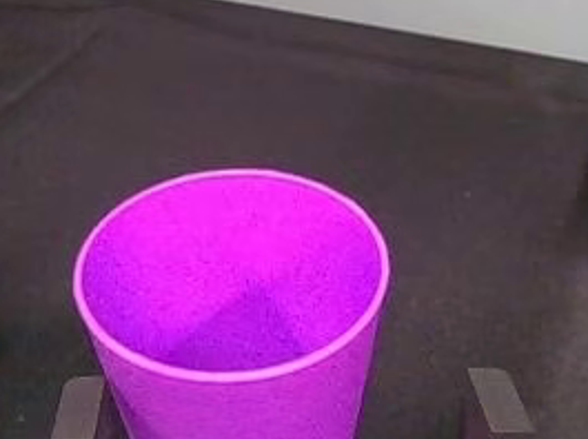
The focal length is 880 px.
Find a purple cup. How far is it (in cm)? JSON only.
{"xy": [229, 287], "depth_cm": 21.8}
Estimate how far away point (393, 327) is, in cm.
27.2
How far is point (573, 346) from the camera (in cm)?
26.1
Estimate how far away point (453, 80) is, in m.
0.39
